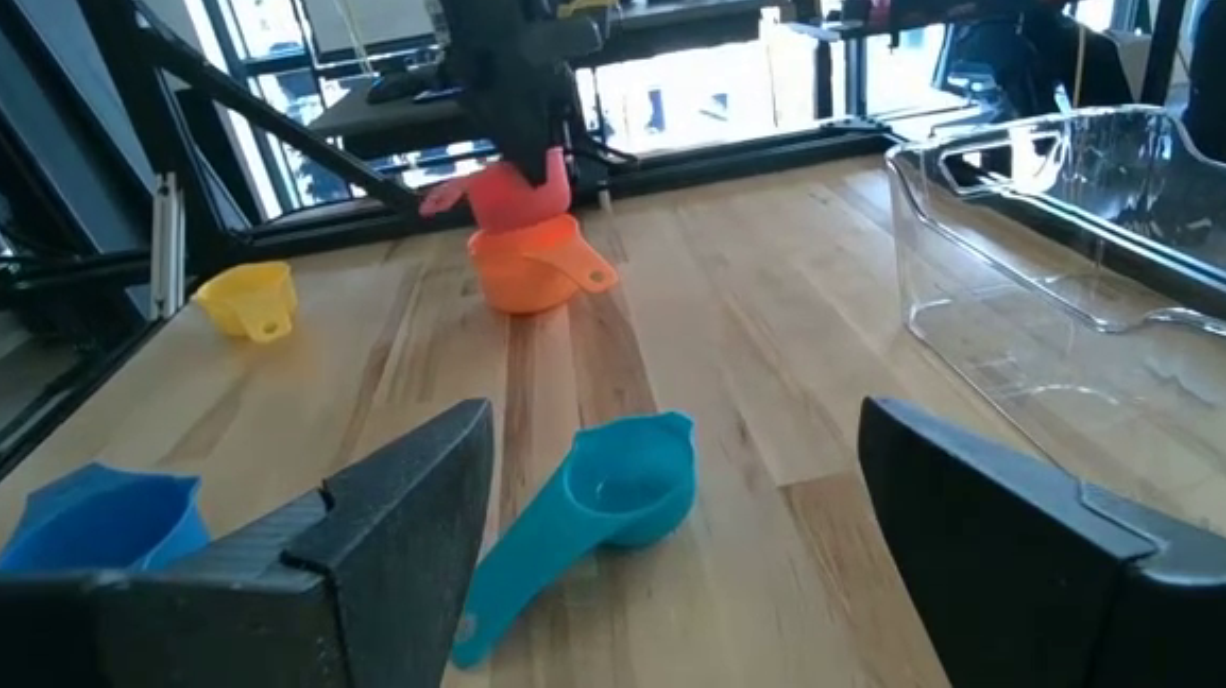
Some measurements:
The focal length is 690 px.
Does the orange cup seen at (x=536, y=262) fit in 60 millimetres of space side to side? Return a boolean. False
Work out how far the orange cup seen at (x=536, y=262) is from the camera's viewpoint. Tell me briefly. Maybe 493 millimetres.
